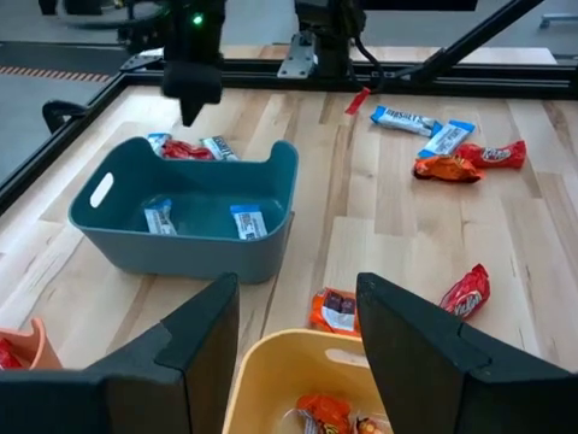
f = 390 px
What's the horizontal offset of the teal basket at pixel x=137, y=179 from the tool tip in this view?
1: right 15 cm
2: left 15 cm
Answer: 2
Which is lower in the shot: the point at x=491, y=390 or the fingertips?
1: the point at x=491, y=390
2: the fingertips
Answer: 1
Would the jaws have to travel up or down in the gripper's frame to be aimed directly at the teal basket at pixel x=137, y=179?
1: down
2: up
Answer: 1
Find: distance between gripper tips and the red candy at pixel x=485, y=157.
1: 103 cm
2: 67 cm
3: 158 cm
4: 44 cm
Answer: 4
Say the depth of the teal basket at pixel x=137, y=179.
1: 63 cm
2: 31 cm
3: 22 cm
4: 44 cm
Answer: 4
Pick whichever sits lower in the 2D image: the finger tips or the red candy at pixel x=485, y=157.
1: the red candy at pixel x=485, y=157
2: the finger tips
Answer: 2
